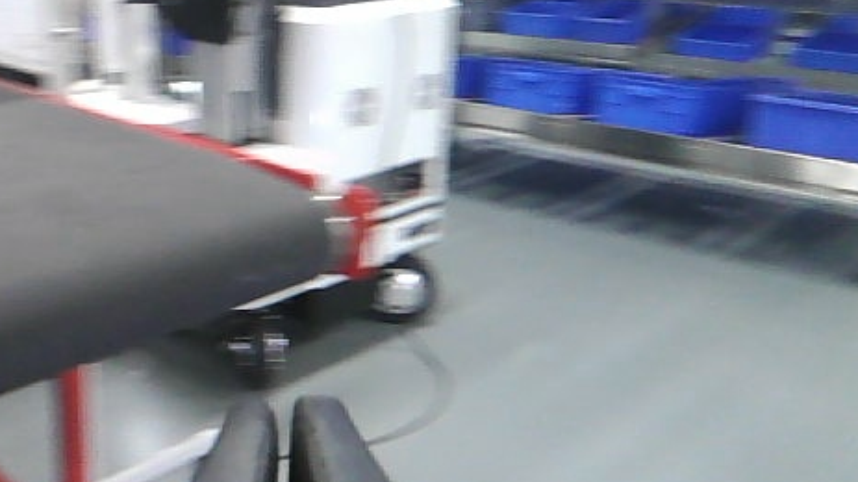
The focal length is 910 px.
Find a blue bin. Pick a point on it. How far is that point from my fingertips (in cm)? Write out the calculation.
Where the fingertips would meet: at (295, 460), depth ≈ 12.0 cm
Blue bin: at (682, 106), depth ≈ 291.1 cm
Ahead = object depth − fingertip depth = 291.1 − 12.0 = 279.1 cm
Right of the fingertips ≈ 122.4 cm
Down from the fingertips ≈ -42.4 cm
Straight-line distance = √(ahead² + right² + down²) = √(279.1² + 122.4² + (-42.4)²) = 307.7 cm
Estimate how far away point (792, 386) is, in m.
2.11
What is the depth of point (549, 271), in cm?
279.0
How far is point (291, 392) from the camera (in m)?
2.10
